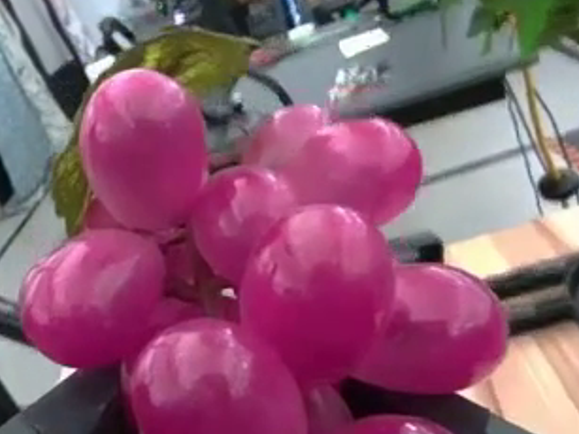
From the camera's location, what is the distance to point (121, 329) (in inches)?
3.26

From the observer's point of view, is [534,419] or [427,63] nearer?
[534,419]

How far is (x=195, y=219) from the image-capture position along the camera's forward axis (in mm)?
90

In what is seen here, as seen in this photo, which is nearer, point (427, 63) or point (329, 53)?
point (427, 63)

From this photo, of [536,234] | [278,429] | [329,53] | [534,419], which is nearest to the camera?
[278,429]

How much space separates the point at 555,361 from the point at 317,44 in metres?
0.90

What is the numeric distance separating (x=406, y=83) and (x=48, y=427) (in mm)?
899

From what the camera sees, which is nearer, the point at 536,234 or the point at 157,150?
the point at 157,150

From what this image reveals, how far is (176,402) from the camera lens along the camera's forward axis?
0.225 ft

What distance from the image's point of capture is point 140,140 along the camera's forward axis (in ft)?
0.28

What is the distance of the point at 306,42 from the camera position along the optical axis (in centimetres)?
136.1

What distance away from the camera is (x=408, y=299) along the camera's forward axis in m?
0.08

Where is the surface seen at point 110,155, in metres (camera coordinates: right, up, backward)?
(-0.026, 0.009, -0.087)

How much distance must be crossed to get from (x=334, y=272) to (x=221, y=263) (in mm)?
21

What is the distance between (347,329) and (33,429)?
0.04m

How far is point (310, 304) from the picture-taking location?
2.90 inches

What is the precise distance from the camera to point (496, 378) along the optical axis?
0.57 metres

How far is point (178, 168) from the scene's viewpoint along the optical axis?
0.09 metres

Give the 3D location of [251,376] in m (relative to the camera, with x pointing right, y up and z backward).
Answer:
(-0.004, -0.018, -0.070)

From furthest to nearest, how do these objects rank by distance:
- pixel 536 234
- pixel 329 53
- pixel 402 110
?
pixel 329 53
pixel 402 110
pixel 536 234

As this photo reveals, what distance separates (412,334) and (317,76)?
105.0 cm

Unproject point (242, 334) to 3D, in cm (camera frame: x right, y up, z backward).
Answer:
(-0.6, -1.4, -7.4)

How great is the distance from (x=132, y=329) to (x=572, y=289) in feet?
1.59
